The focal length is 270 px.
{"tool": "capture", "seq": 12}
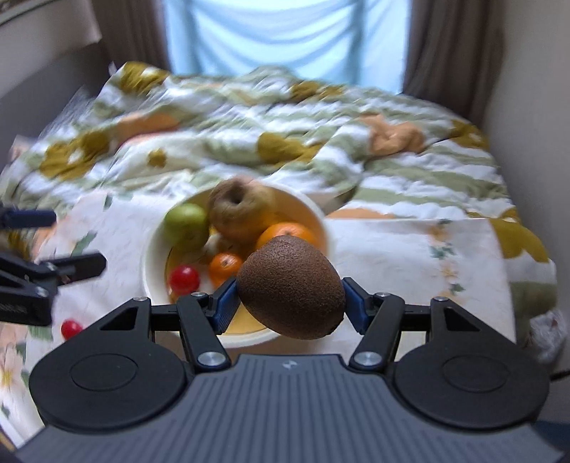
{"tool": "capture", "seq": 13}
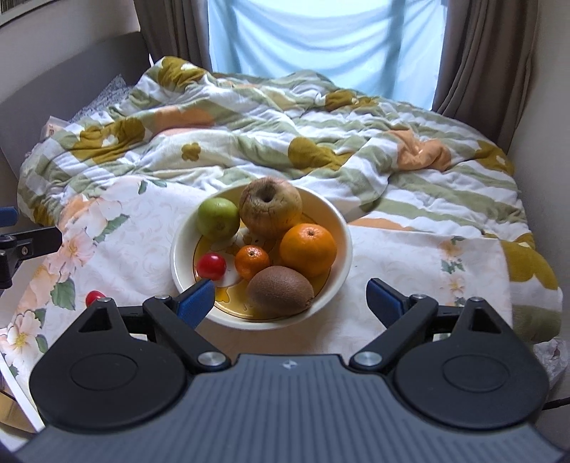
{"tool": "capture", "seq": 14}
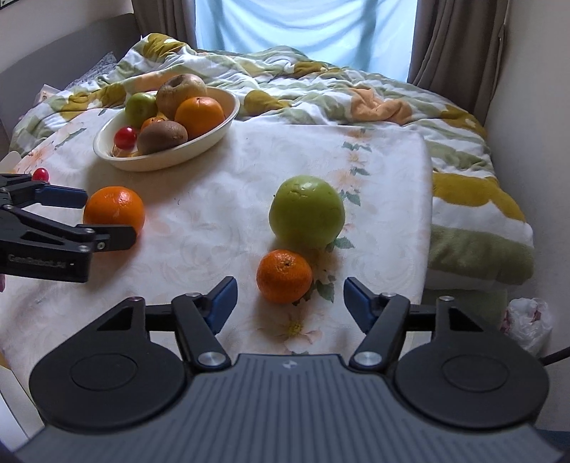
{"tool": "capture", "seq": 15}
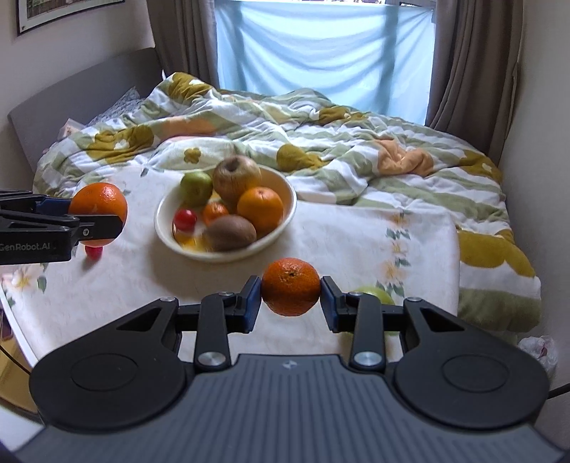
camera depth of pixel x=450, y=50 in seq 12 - 85 cm
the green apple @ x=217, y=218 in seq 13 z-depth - 29 cm
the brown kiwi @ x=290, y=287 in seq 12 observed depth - 11 cm
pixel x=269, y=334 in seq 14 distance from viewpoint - 16 cm
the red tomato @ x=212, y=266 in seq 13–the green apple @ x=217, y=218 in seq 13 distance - 6 cm
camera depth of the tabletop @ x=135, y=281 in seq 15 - 29 cm
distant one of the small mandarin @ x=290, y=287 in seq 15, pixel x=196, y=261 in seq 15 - Pixel x=196, y=261 in seq 15
